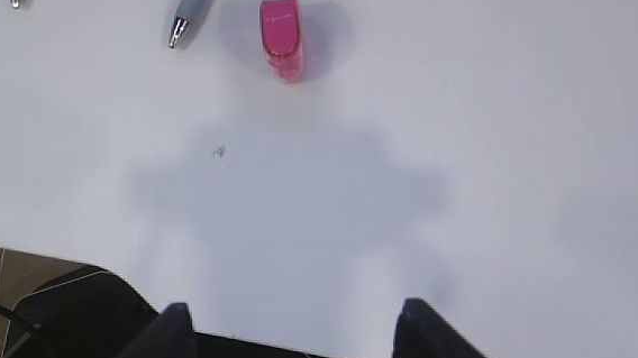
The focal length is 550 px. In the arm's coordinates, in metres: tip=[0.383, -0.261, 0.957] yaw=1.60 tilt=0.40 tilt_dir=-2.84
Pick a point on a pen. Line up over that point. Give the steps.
Pen: pixel (189, 0)
Spot straight below the gripper: (320, 236)
Offset right in the image ≈ -0.070 m
Offset up in the image ≈ 0.127 m
Image right, in the arm's axes = (cos(yaw), sin(yaw)) = (cos(1.60), sin(1.60)) = (-0.029, 1.000)
Image up, in the arm's axes = (-sin(yaw), cos(yaw)) = (-1.000, -0.029)
Move = offset right * image right + offset up * image up = -0.070 * (-0.029, 1.000) + 0.127 * (-1.000, -0.029) = (-0.125, -0.074) m
New position = tip + move = (0.383, -0.261) + (-0.125, -0.074) = (0.258, -0.335) m
Distance to move = sqrt((-0.125)^2 + (-0.074)^2) = 0.145 m
Already lined up (within 0.02 m)? 0.145 >= 0.02, so no
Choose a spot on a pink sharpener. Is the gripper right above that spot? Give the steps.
Pink sharpener: pixel (282, 31)
Spot straight below the gripper: (320, 236)
Offset right in the image ≈ -0.017 m
Offset up in the image ≈ 0.101 m
Image right, in the arm's axes = (cos(yaw), sin(yaw)) = (cos(1.60), sin(1.60)) = (-0.029, 1.000)
Image up, in the arm's axes = (-sin(yaw), cos(yaw)) = (-1.000, -0.029)
Move = offset right * image right + offset up * image up = -0.017 * (-0.029, 1.000) + 0.101 * (-1.000, -0.029) = (-0.101, -0.020) m
New position = tip + move = (0.383, -0.261) + (-0.101, -0.020) = (0.282, -0.281) m
Distance to move = sqrt((-0.101)^2 + (-0.020)^2) = 0.103 m
Lined up (within 0.02 m)? 0.103 >= 0.02, so no
